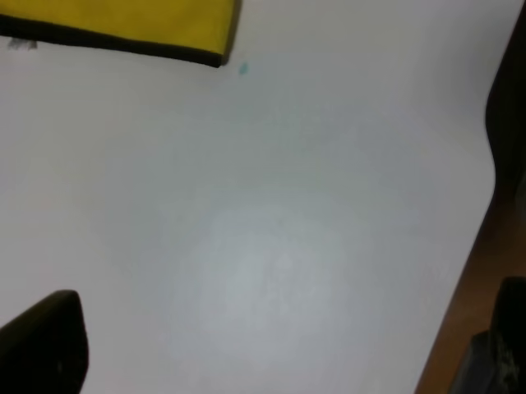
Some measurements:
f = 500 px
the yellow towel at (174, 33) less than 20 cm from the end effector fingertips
No.
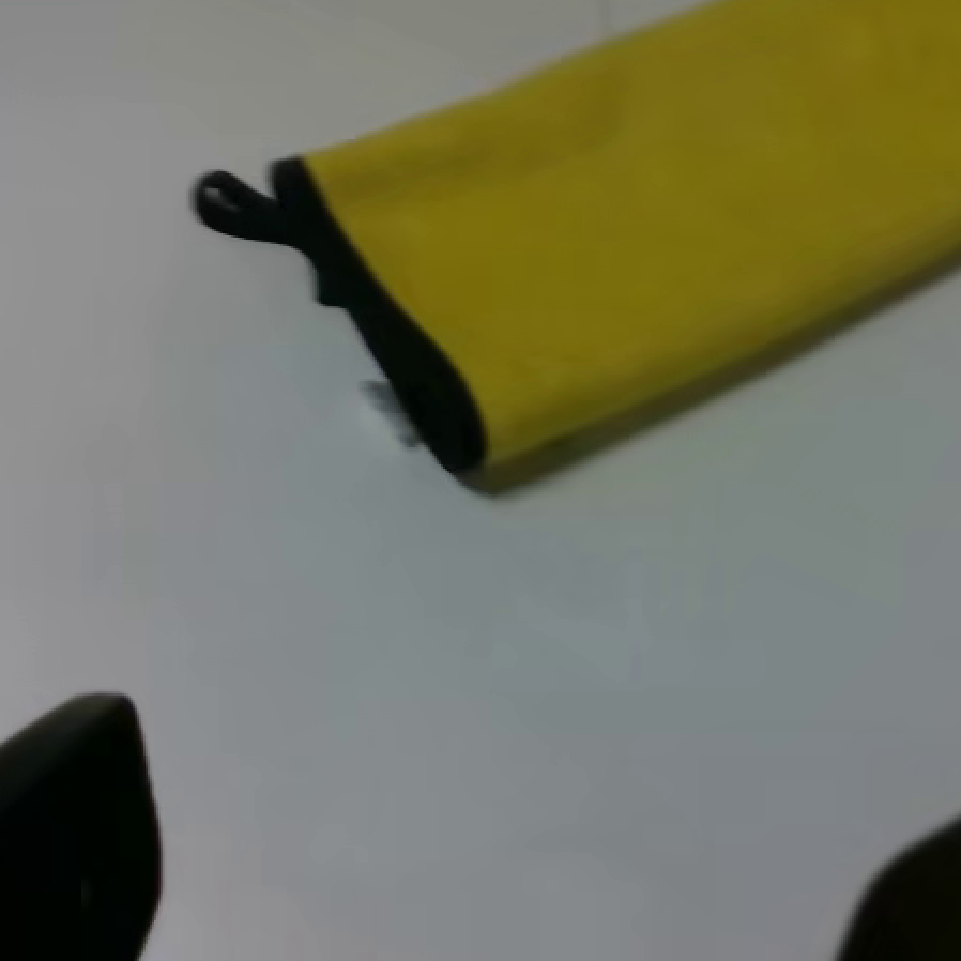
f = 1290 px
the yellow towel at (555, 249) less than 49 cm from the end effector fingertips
Yes.
